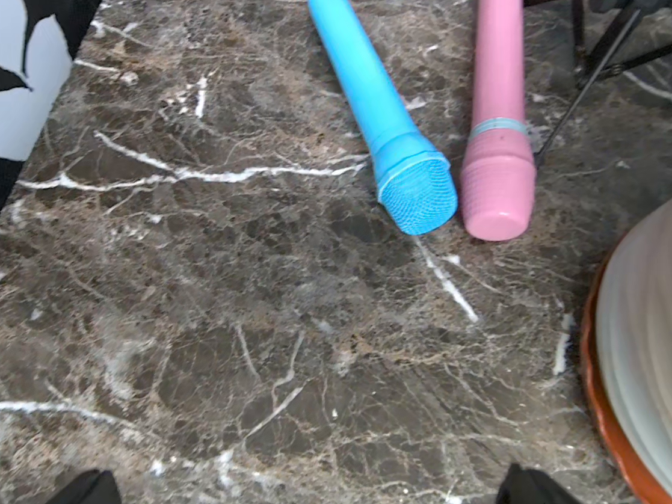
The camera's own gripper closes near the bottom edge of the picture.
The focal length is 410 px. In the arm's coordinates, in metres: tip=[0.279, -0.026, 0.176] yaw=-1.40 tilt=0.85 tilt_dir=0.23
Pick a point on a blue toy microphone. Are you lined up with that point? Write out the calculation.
Blue toy microphone: pixel (373, 95)
Spot straight below the gripper: (326, 451)
Offset right in the image ≈ 0.037 m
Offset up in the image ≈ 0.217 m
Image right, in the arm's axes = (cos(yaw), sin(yaw)) = (cos(-1.40), sin(-1.40)) = (0.170, -0.985)
Image up, in the arm's axes = (-sin(yaw), cos(yaw)) = (0.985, 0.170)
Move = offset right × image right + offset up × image up = 0.037 × (0.170, -0.985) + 0.217 × (0.985, 0.170) = (0.220, 0.000) m
Goal = tip + move = (0.279, -0.026) + (0.220, 0.000) = (0.499, -0.026) m
Length of the move = √(0.220² + 0.000²) = 0.220 m
Lined up (within 0.02 m)? 0.220 ≥ 0.02, so no
